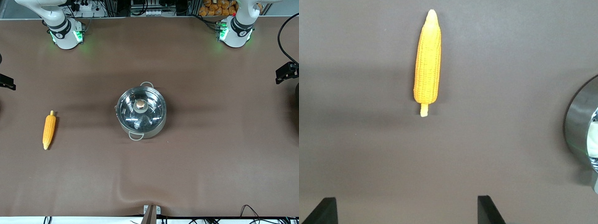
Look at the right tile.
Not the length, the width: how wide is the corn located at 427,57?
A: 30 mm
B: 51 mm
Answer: B
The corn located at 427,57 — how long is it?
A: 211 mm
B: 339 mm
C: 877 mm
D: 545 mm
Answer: A
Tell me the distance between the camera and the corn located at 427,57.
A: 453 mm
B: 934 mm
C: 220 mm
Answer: A
